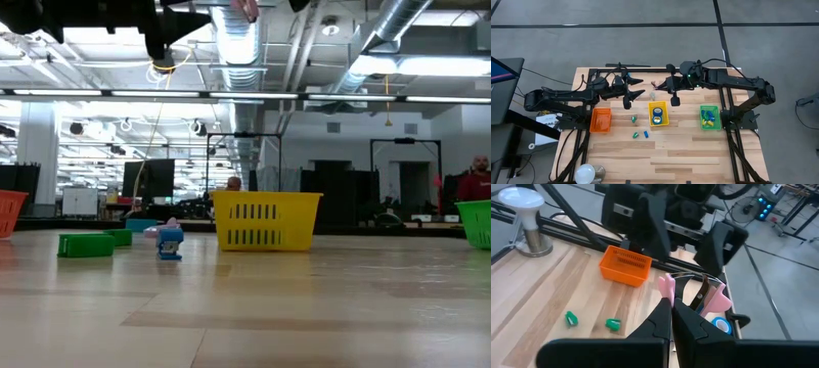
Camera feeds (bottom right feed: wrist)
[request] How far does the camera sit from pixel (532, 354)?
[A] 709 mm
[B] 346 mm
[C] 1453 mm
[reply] B
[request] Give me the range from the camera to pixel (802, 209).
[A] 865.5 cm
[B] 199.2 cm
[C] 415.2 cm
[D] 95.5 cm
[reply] C
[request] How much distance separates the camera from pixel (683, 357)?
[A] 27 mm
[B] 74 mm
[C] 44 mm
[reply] B
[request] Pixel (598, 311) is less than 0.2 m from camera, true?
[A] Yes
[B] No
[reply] B
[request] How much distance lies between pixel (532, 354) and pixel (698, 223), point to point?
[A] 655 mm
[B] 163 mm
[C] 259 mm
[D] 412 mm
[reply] D
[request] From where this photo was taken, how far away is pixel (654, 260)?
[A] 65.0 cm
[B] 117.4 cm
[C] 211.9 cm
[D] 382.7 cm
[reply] A
